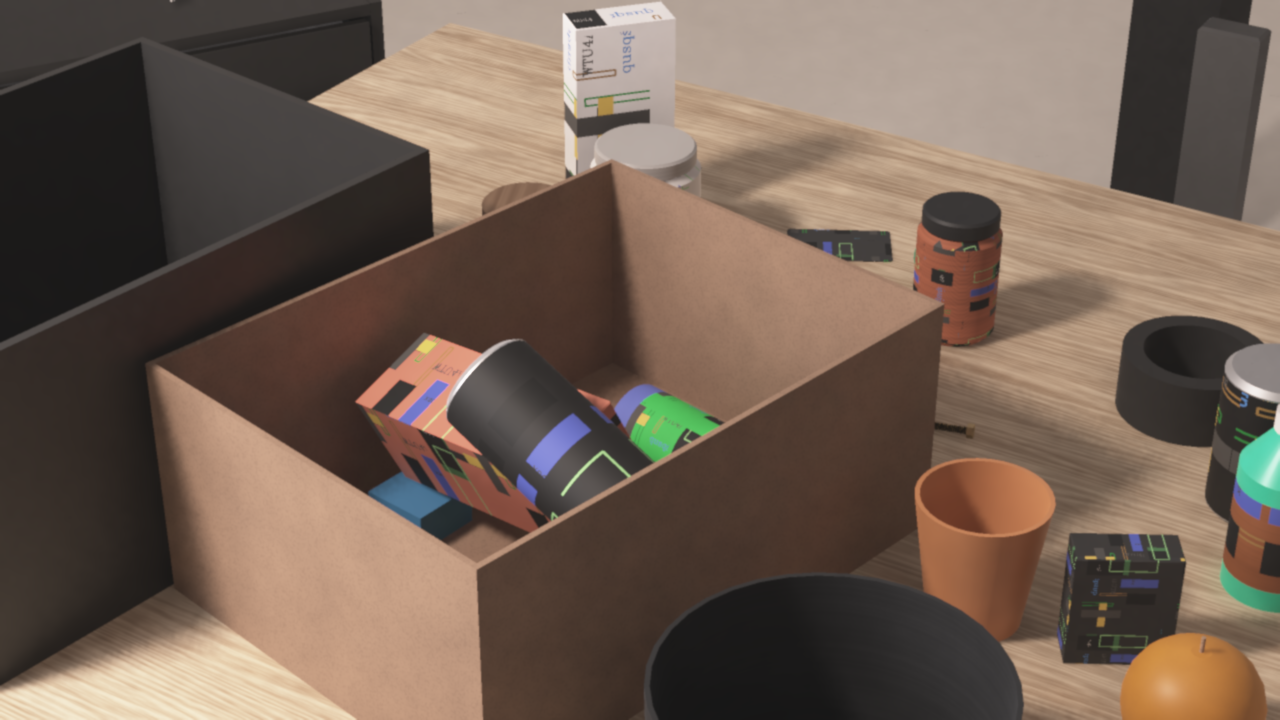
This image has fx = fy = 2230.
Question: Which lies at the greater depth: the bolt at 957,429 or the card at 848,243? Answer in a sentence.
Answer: The card is further away.

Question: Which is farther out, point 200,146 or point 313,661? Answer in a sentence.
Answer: It's point 200,146.

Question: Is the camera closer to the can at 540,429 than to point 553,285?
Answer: yes

